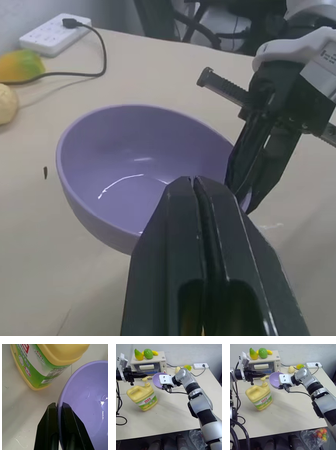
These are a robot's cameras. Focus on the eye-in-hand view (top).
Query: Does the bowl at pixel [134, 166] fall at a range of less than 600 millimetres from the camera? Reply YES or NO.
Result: YES
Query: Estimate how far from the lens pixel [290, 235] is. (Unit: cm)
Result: around 38.1 centimetres
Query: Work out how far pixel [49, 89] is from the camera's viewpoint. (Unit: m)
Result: around 0.582 metres
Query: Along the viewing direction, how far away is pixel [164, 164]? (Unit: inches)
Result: around 9.9 inches
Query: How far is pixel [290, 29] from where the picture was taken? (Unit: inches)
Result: around 8.0 inches
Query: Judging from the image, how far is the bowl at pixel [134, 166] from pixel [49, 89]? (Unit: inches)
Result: around 16.4 inches
